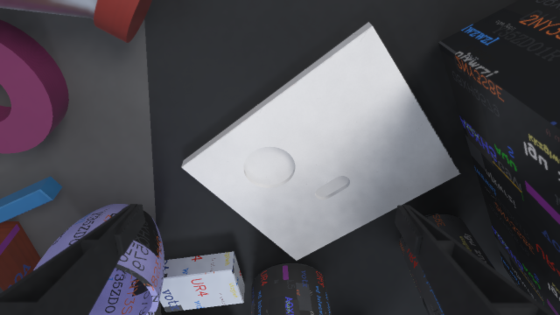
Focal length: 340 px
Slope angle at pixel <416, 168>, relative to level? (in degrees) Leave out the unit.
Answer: 0
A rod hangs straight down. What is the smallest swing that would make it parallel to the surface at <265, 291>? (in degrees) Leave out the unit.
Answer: 0
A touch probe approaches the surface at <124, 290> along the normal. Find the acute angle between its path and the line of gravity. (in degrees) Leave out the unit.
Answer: 79
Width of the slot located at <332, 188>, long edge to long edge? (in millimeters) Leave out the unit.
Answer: 12
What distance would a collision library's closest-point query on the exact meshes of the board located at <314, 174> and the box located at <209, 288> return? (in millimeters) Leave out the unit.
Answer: 36
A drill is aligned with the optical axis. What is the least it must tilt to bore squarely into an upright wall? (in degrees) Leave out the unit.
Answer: 54
